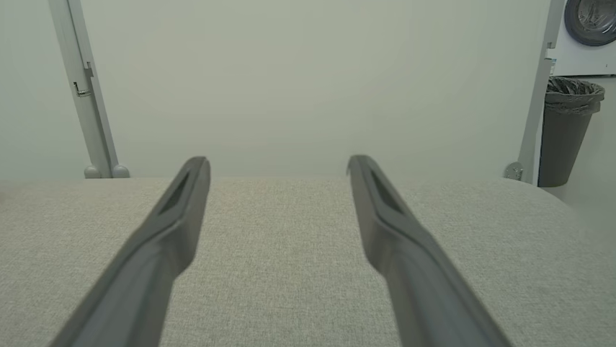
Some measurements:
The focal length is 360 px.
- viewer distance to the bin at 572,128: 1.128m
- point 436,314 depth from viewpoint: 0.066m
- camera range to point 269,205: 0.415m
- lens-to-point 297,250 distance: 0.339m
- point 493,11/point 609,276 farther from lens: point 493,11
